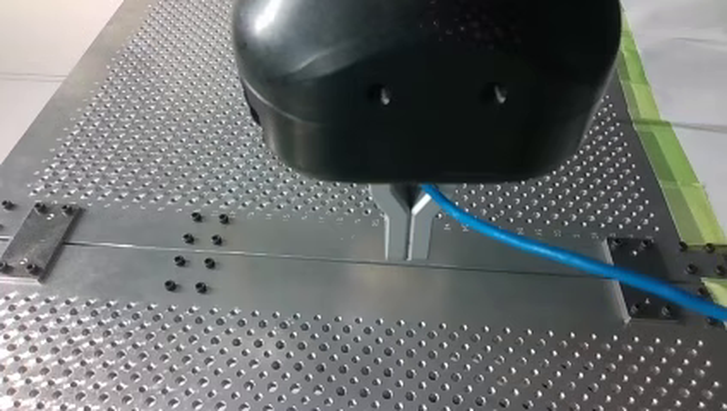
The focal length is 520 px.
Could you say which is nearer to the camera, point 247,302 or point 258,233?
point 247,302

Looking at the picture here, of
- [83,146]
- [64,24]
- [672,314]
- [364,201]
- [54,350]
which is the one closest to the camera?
[54,350]

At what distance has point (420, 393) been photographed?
0.45 meters

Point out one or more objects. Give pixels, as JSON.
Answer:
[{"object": "blue cable", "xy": [530, 249]}]

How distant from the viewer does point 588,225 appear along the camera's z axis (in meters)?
0.58

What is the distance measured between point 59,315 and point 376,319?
11.78 inches

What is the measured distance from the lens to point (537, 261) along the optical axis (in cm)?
54.7

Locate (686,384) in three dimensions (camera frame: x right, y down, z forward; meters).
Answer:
(0.280, 0.144, 0.461)

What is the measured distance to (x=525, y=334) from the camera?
491 millimetres

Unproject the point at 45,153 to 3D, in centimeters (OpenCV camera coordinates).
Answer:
(-39.5, -8.4, 63.8)

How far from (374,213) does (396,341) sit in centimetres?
16.0

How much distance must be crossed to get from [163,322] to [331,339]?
6.27 inches

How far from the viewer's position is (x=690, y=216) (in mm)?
591

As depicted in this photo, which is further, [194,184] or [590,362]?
[194,184]

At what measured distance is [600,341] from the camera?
0.49 m

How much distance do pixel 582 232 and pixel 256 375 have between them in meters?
0.37

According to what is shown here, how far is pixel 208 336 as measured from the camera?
48.2 centimetres

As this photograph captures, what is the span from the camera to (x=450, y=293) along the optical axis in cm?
51.8
